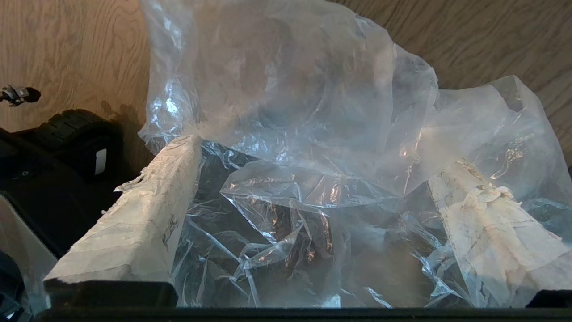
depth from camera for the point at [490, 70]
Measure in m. 0.349
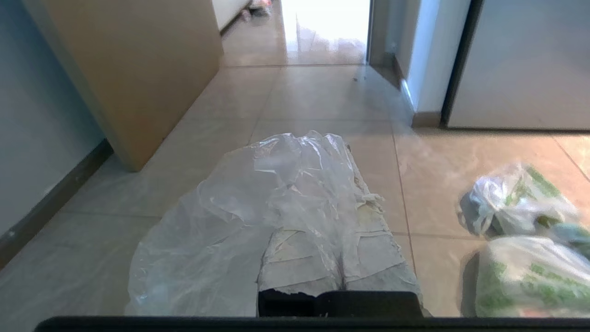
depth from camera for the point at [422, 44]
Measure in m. 1.173
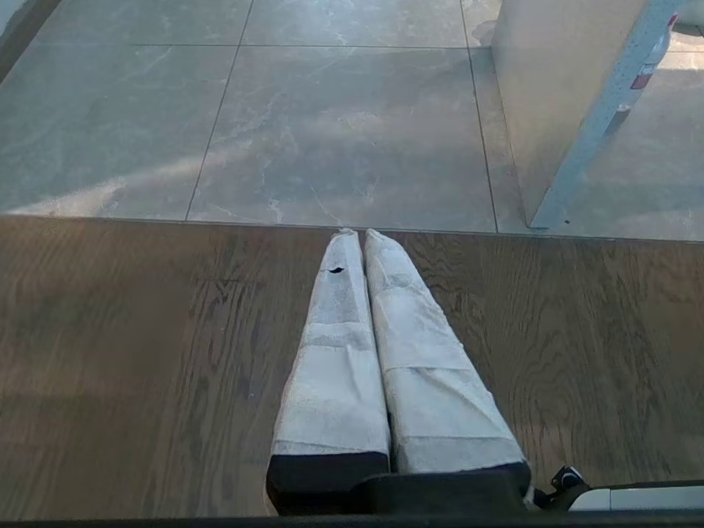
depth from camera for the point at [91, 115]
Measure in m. 1.114
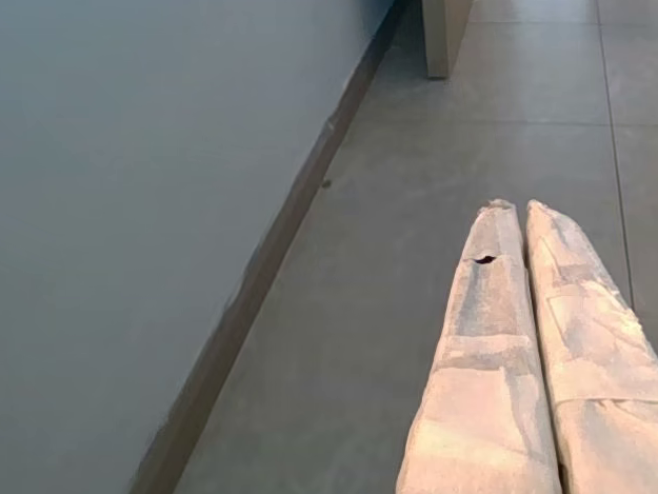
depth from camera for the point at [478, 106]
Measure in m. 1.609
